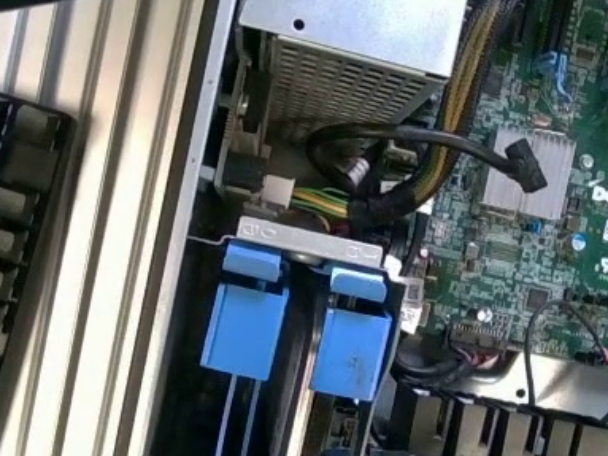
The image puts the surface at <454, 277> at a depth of 335 mm.
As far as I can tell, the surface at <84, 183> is 337 mm from the camera.
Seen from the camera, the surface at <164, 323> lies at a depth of 171 mm.
